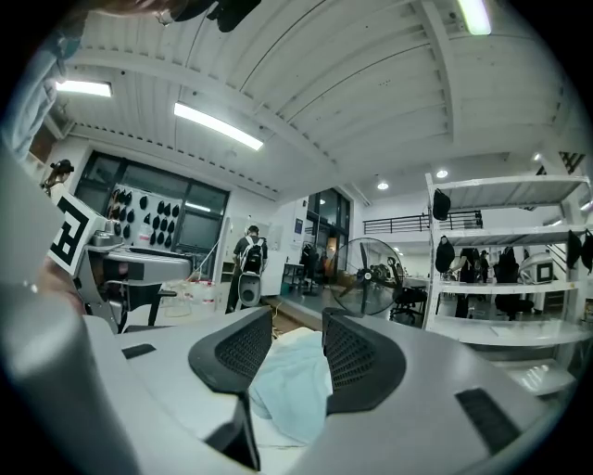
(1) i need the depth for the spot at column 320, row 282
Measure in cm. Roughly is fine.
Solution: around 500cm
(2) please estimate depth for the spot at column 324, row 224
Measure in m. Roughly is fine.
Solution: around 5.60m
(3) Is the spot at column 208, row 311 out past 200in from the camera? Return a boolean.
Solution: false
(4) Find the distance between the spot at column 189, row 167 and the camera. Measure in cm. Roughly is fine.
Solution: around 228cm
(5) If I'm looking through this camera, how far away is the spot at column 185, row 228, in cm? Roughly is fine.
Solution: around 253cm
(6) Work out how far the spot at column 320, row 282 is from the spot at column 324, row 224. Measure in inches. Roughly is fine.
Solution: around 91in
